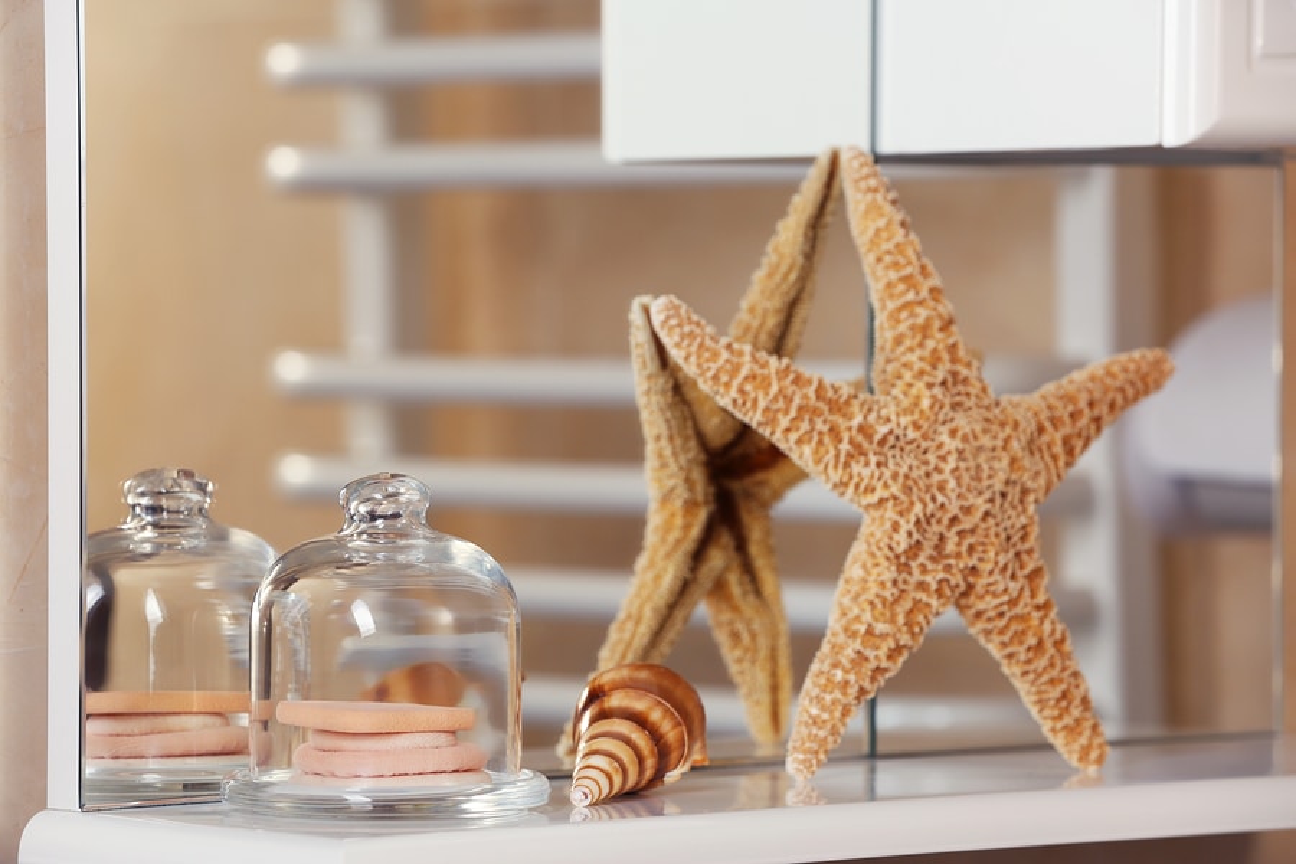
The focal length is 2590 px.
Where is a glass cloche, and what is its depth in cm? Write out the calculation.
Pixel: (386, 673)
Edges: (380, 474), (389, 814)
Size in the image = √((389 - 380)² + (814 - 474)²) = 340 px
Actual size ≈ 10.1 cm
Depth = focal length × actual size / size in the image = 2590 × 10.1 / 340 = 76.9 cm
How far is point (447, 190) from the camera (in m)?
1.052
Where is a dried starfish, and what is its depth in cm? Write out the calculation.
Pixel: (923, 483)
Edges: (846, 154), (1074, 763)
Size in the image = √((1074 - 846)² + (763 - 154)²) = 650 px
Actual size ≈ 20.7 cm
Depth = focal length × actual size / size in the image = 2590 × 20.7 / 650 = 82.5 cm
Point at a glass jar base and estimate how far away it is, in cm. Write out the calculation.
Pixel: (388, 795)
Edges: (223, 795), (546, 795)
Size in the image = 546 - 223 = 323 px
Actual size ≈ 9.4 cm
Depth = focal length × actual size / size in the image = 2590 × 9.4 / 323 = 75.4 cm
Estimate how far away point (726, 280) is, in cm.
88.7
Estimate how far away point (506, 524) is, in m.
0.904
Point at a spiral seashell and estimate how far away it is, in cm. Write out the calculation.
Pixel: (635, 732)
Edges: (570, 795), (689, 683)
Size in the image = √((689 - 570)² + (795 - 683)²) = 163 px
Actual size ≈ 5.0 cm
Depth = focal length × actual size / size in the image = 2590 × 5.0 / 163 = 79.4 cm
